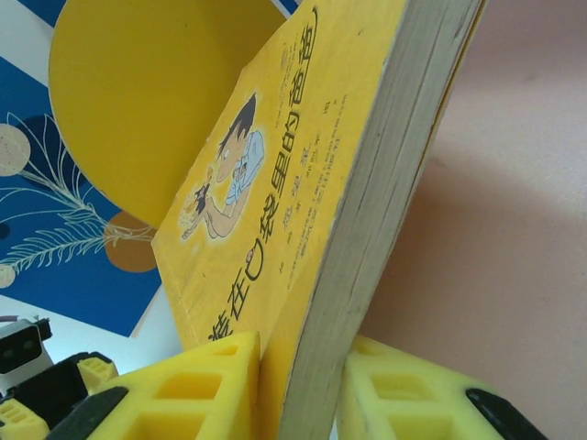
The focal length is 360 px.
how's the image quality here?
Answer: a bit soft and hazy, but well lit
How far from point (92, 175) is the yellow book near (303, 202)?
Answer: It comes to 19.9 cm.
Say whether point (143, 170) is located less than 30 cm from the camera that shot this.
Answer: yes
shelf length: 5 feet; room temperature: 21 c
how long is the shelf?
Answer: the shelf is 5 feet long.
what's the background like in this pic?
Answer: a blue and white area with a leafy pattern, plus a plain pinkish-tan surface
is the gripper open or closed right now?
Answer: it's partly open, with its jaws on either side of a book.
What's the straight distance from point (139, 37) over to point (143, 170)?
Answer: I get 8.6 cm.
